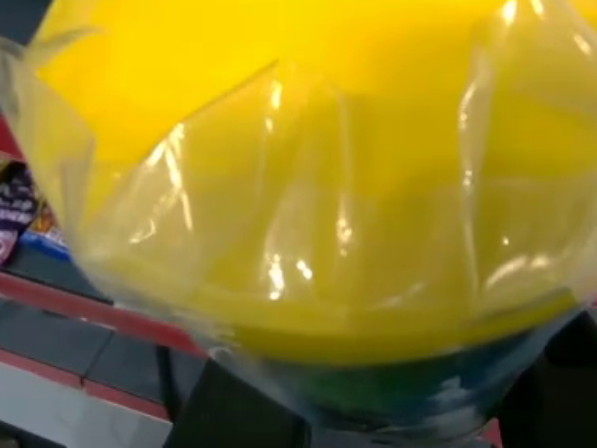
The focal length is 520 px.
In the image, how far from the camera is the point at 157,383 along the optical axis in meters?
1.149

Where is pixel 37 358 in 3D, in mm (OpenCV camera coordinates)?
(-571, 298, 1215)

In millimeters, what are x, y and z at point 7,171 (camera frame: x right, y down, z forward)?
(-506, -92, 972)

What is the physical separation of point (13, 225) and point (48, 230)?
8.1 centimetres

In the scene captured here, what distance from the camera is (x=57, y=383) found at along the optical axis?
124.1 cm

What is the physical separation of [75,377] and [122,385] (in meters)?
0.112

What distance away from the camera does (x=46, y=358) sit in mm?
1212

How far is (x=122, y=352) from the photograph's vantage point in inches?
47.05

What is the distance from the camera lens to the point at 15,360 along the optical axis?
123.1 cm

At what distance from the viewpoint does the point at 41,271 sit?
0.860 m

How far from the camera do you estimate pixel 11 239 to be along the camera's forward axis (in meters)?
0.890

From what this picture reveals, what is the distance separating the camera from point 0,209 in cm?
92.9
